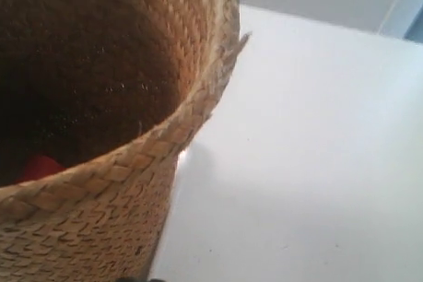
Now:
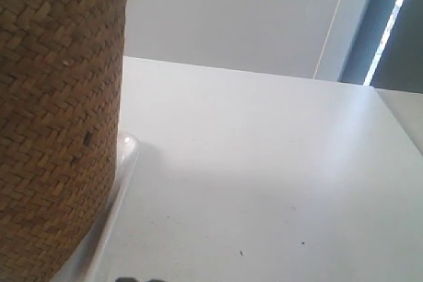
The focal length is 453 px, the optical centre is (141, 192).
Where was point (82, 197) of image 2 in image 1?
[132, 276]
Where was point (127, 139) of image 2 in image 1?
hidden
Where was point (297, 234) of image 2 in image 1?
out of view
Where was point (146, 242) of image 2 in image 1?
out of view
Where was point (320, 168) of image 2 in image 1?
[374, 193]
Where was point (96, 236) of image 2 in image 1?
[142, 271]
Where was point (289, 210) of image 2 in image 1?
[331, 251]
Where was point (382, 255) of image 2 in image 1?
out of view
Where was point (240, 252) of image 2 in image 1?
out of view
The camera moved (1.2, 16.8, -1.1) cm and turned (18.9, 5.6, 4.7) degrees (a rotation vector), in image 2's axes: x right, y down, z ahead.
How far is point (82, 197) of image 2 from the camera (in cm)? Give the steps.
Match in image 1: (132, 276)
Lens distortion: small
Corrected for the turn = (132, 276) rotated by (-18.9, -5.6, -4.7) degrees = (98, 451)
Disparity in y = 451 − 197 = 254 px
Pixels from centre = 451 − 192 = 259 px
Depth = (focal length × move down − pixels from centre × move ahead) / disparity = (453 × 16.8 − 259 × (-1.1)) / 254 = (7610.4 − (-284.9)) / 254 = 7895.3 / 254 = 31.1 cm
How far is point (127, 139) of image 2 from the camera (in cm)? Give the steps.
Match in image 1: hidden, so can't triangulate
Estimated depth ≈ 50.7 cm
